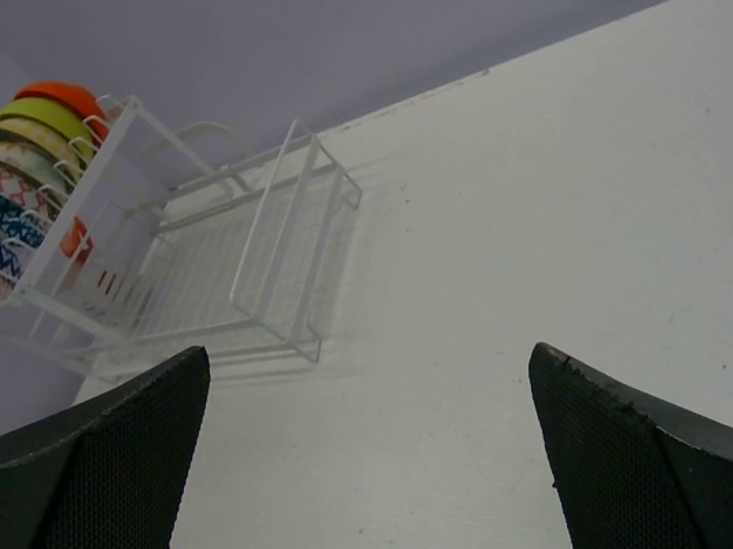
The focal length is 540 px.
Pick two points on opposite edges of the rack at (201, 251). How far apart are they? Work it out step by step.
Physical size ~ 36.8 cm
Edge pixels: (122, 376), (187, 128)
Size in pixels = sqrt((187 - 122)**2 + (376 - 128)**2) = 256 px
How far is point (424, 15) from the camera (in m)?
0.704
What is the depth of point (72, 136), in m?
0.626
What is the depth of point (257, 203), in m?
0.854
